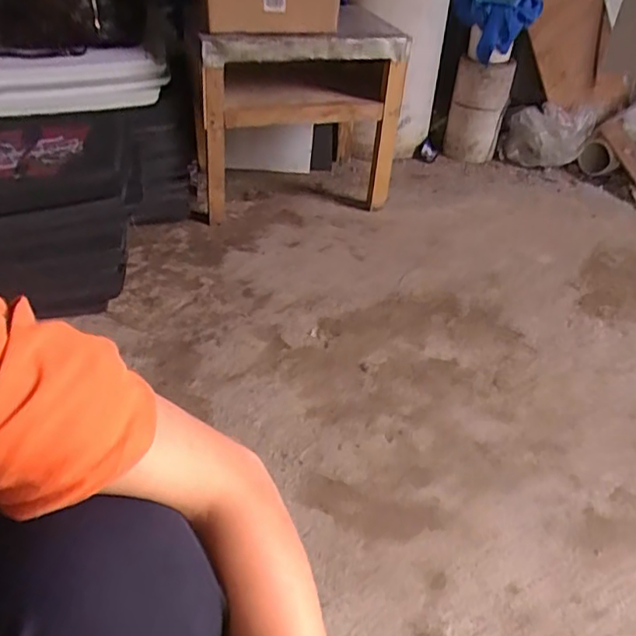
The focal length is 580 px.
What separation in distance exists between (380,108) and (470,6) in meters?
0.687

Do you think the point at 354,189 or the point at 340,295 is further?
the point at 354,189

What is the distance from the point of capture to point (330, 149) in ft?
5.045

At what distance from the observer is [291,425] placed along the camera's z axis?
85.0 centimetres

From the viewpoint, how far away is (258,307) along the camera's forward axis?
1.057 meters

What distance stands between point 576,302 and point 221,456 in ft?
3.281

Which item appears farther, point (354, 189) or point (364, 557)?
point (354, 189)

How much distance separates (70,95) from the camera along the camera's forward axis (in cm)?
115.0

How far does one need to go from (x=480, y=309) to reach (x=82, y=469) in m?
0.943

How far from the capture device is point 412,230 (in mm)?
1265

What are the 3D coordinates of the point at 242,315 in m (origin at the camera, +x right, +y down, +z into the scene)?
(-0.136, -0.005, 1.049)

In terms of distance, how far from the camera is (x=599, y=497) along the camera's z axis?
77.0 centimetres

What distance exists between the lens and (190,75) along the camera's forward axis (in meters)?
1.324

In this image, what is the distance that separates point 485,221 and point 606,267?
27.3 centimetres

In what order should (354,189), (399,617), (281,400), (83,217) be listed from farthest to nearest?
(354,189) > (83,217) > (281,400) > (399,617)

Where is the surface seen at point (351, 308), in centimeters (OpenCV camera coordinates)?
(6.3, -1.8, 107.3)

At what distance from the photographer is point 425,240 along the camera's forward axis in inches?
48.22

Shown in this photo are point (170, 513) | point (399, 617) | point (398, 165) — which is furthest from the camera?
point (398, 165)

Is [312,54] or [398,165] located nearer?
[312,54]

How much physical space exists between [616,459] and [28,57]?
1.303 metres

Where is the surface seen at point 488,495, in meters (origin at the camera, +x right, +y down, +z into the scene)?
(0.223, 0.232, 0.753)

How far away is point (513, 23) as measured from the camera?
149.5cm

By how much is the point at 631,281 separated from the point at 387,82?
0.662 metres
